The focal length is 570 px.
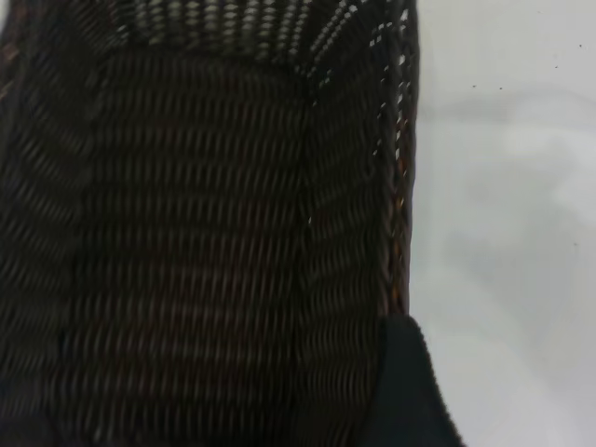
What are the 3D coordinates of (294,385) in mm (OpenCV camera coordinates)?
(-6, 89, 330)

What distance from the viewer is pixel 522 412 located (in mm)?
364

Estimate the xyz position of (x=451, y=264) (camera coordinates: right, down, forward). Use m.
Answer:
(0.099, 0.023, 0.385)

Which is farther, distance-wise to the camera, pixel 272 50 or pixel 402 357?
pixel 272 50

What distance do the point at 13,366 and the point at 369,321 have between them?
171 mm

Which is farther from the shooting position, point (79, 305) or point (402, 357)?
point (79, 305)

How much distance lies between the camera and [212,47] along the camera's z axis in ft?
1.25

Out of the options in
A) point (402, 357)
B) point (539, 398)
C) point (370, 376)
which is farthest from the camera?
point (539, 398)

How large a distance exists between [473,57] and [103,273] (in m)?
0.30

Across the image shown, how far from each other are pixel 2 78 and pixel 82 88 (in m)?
0.08

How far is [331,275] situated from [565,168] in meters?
0.21

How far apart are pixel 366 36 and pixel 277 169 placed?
0.10m

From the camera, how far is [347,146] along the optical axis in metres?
0.33

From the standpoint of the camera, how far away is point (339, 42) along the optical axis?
352 millimetres

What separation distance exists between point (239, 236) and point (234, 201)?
22 millimetres

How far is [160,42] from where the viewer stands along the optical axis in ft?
1.24

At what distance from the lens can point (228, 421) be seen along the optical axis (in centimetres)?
31.8

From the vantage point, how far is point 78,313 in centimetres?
32.2

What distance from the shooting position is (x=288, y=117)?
1.233 feet

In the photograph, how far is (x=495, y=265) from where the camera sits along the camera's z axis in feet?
1.28

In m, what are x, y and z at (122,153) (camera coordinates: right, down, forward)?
(-0.112, -0.047, 0.352)

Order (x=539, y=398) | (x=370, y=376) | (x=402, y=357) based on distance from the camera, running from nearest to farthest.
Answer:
(x=402, y=357) < (x=370, y=376) < (x=539, y=398)

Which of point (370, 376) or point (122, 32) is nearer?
point (370, 376)
